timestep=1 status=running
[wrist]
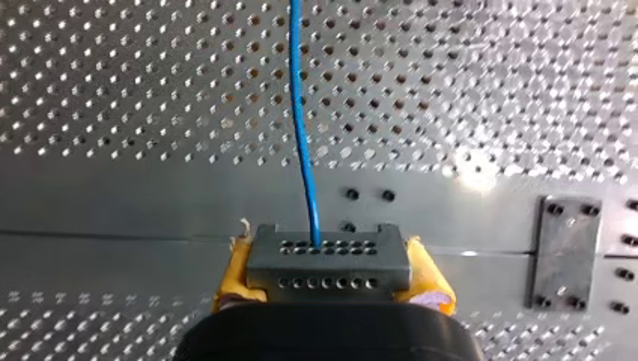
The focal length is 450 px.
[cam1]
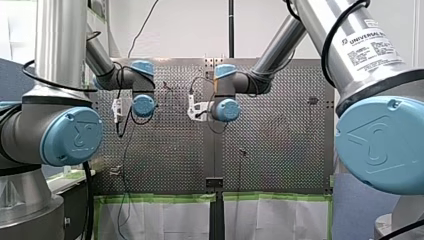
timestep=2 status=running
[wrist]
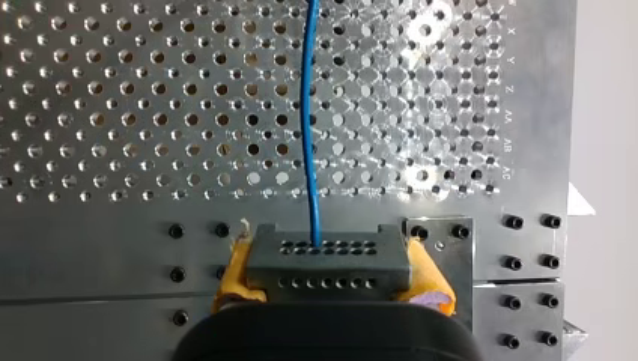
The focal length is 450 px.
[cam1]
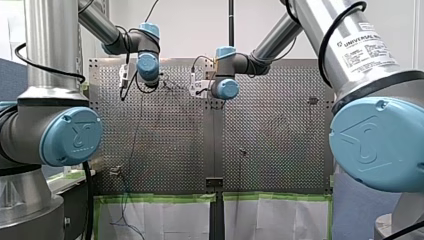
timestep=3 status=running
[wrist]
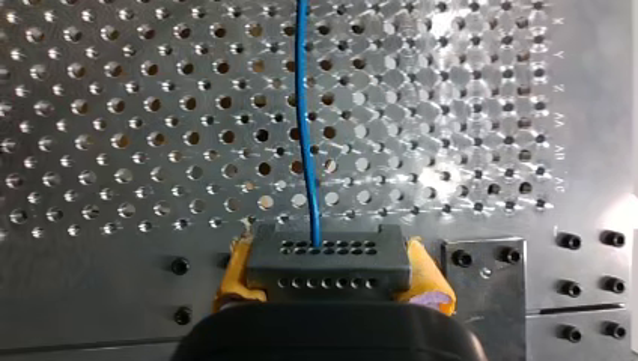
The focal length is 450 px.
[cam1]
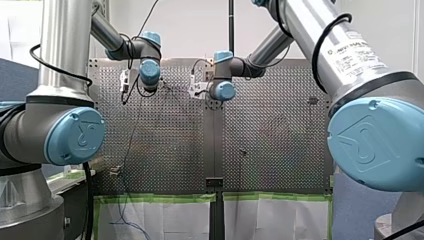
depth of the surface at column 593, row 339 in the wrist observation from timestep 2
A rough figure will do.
I'd say 40 cm.

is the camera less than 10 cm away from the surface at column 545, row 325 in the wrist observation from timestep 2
nope

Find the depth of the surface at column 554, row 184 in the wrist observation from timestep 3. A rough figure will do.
Somewhere near 28 cm.

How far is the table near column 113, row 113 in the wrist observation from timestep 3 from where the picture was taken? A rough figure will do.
I'd say 26 cm.

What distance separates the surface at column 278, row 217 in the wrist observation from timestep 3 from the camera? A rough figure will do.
The depth is 27 cm.

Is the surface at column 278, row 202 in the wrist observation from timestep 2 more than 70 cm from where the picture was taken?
nope

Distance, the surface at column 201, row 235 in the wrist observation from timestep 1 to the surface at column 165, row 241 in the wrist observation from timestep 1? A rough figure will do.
About 3 cm, straight-line.

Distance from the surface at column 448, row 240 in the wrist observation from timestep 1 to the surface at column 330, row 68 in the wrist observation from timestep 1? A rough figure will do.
Looks like 18 cm.

